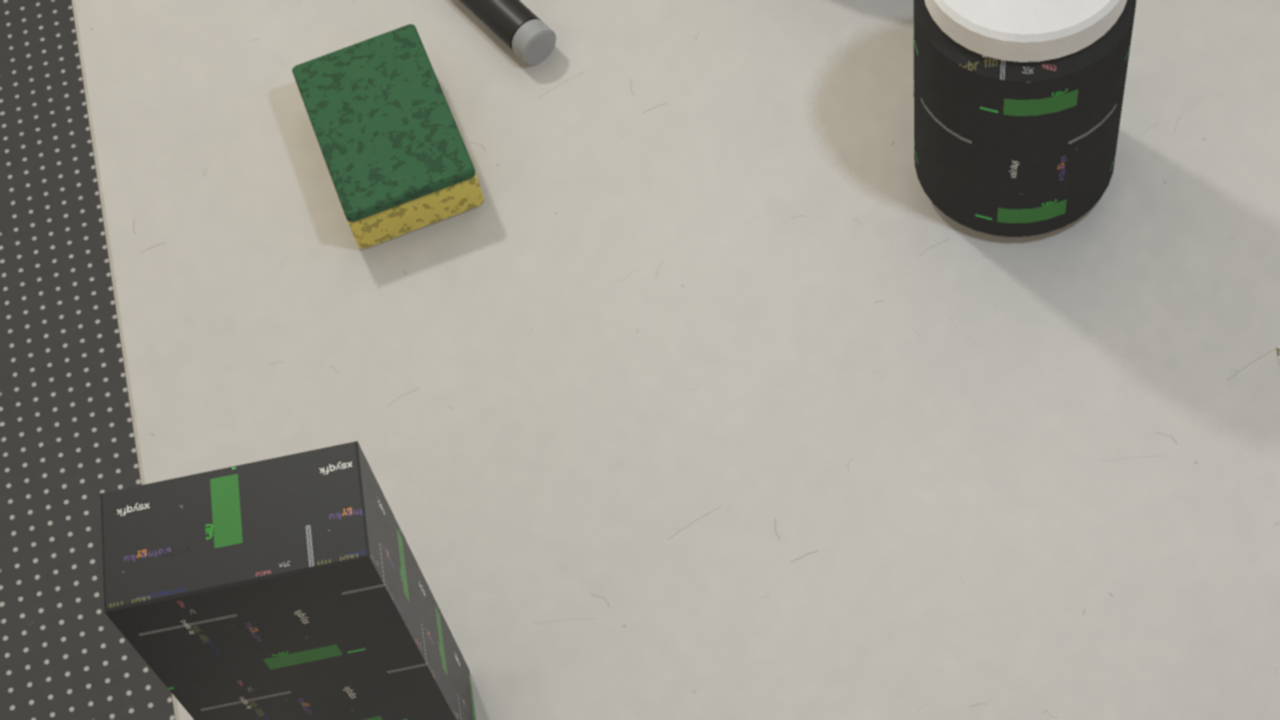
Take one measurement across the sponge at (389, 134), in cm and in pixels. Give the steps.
True size ≈ 5.7 cm
Edges: (324, 159), (450, 112)
Apparent size = √((450 − 324)² + (159 − 112)²) = 134 px
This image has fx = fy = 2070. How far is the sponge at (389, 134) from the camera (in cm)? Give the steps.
Distance from the camera = focal length × true size / apparent size = 2070 × 5.7 / 134 = 88.1 cm
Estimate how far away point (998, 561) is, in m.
0.769
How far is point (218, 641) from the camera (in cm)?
62.6
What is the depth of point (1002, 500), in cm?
78.1
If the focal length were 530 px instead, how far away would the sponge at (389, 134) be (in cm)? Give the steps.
Distance from the camera = focal length × true size / apparent size = 530 × 5.7 / 134 = 22.5 cm
